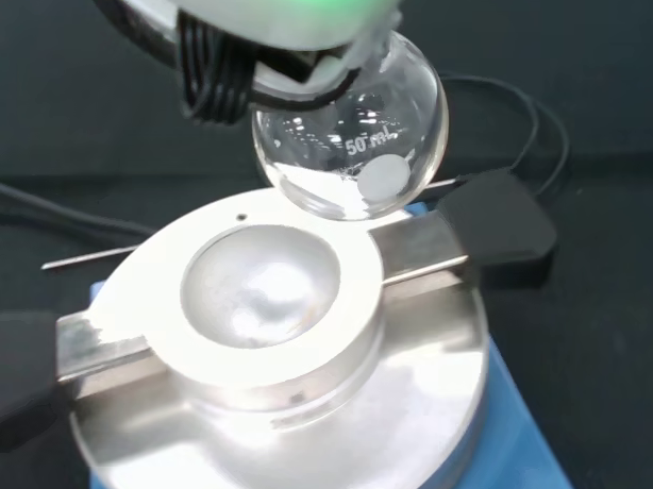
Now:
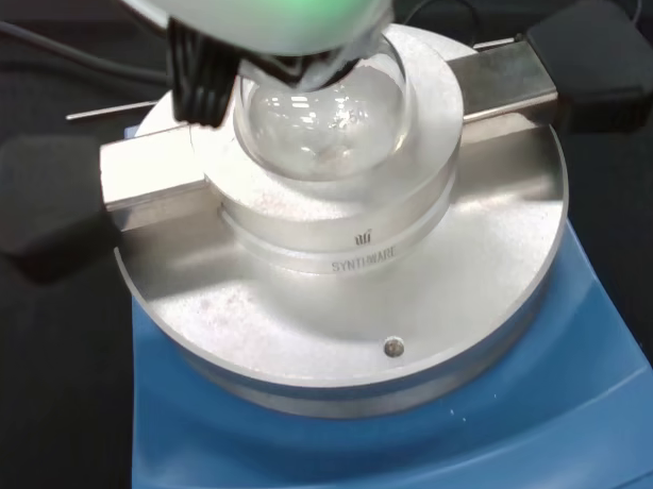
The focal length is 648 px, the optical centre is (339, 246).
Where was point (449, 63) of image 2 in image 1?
[371, 232]
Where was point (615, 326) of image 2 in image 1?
[546, 464]
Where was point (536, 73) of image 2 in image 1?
[447, 240]
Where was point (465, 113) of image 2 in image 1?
[385, 277]
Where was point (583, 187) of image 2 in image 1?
[526, 316]
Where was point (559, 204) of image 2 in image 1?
[480, 353]
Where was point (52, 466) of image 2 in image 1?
out of view
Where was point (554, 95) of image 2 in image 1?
[463, 258]
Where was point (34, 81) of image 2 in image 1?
[14, 233]
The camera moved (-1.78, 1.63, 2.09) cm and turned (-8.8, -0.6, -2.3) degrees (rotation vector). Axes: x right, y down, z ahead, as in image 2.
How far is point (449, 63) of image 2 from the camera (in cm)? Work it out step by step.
Match in image 1: (371, 232)
Lens distortion: small
With the camera's turn undone = (371, 232) rotated by (8.8, 0.6, 2.3) degrees = (381, 133)
Shift in y = 133 - 63 = 70 px
Pixels from centre = 133 - 246 = -113 px
Depth = (focal length · move down - pixels from centre · move ahead) / shift = (648 · 1.63 - (-113) · 2.09) / 70 = (1056.24 - (-236.17)) / 70 = 1292.41 / 70 = 18.5 cm
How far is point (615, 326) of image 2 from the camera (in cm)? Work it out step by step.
Match in image 1: (546, 464)
Lens distortion: small
With the camera's turn undone = (546, 464) rotated by (8.8, 0.6, 2.3) degrees = (539, 366)
Shift in x = 539 - 615 = -76 px
Pixels from centre = 539 - 339 = 200 px
Depth = (focal length · move right - pixels from centre · move ahead) / shift = (648 · (-1.78) - 200 · 2.09) / (-76) = (-1153.44 - 418) / (-76) = -1571.44 / (-76) = 20.7 cm
